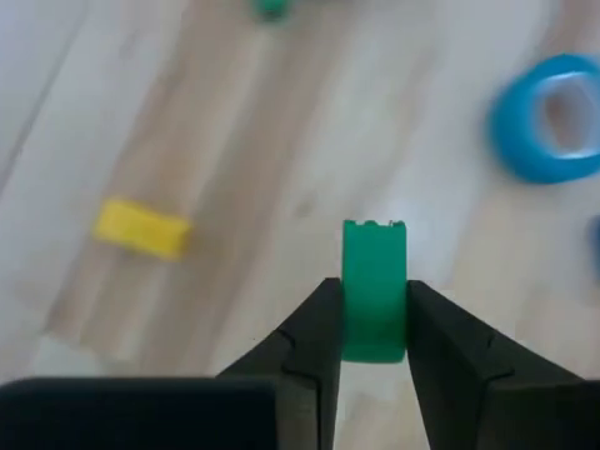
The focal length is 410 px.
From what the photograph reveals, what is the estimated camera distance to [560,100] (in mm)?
204

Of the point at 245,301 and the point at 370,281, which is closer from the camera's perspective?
the point at 370,281

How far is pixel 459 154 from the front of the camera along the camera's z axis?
0.681ft

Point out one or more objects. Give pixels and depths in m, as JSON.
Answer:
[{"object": "small green stapler", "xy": [371, 255], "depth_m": 0.102}]

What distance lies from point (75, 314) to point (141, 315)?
0.103ft

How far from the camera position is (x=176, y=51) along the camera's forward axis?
0.688 feet

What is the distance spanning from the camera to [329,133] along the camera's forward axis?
0.208 m

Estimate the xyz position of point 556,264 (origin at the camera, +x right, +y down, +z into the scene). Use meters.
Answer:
(0.138, 0.021, 0.206)

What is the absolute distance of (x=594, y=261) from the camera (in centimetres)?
20.6

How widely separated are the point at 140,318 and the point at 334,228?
0.105 metres

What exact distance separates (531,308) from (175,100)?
0.214 meters

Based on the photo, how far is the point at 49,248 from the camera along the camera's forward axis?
207 mm

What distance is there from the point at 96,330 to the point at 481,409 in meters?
0.195

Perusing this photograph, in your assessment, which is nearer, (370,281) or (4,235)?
(370,281)

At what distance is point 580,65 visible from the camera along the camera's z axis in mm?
184

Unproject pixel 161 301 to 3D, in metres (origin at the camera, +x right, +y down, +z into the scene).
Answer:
(-0.067, 0.038, 0.206)

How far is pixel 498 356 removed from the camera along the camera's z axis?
0.063 metres

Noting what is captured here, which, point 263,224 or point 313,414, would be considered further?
point 263,224
